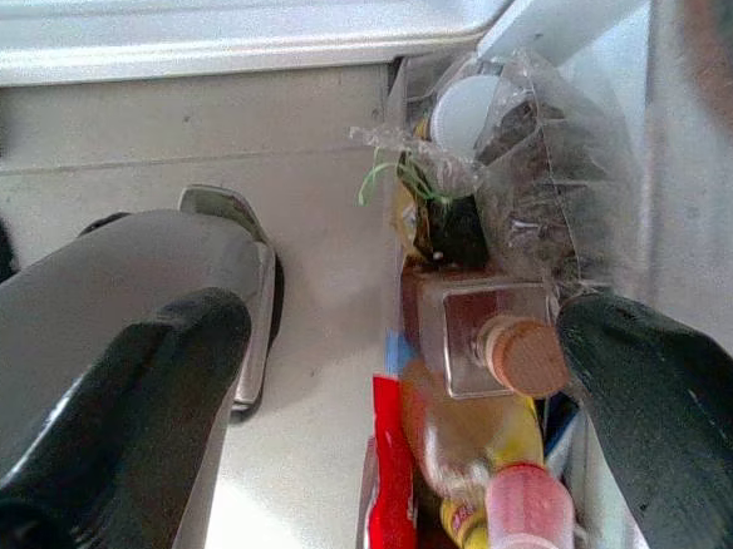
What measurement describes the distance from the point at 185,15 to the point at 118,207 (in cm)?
21.5

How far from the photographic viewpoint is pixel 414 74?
0.498m

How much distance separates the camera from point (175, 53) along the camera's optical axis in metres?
0.478

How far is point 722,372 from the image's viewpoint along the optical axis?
68 mm

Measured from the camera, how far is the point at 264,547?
2.006 feet

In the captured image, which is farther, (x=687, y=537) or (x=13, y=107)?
(x=13, y=107)

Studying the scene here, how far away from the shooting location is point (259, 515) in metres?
0.606

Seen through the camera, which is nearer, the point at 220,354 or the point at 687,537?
the point at 687,537

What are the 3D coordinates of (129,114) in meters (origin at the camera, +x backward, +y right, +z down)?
(-0.534, -0.252, -0.171)

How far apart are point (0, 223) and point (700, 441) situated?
2.151ft

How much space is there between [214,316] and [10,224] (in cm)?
58.7

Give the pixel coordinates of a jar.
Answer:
(487, 344)

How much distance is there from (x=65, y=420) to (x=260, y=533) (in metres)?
0.625

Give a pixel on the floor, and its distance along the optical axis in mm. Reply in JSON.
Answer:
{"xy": [148, 128], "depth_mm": 538}

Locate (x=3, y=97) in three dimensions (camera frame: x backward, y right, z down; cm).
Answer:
(-52.1, -38.0, -18.6)

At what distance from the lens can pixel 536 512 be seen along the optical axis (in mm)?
232

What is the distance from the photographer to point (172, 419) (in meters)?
0.071

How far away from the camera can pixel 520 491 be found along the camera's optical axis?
0.790 ft

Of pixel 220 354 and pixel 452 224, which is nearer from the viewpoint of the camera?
pixel 220 354
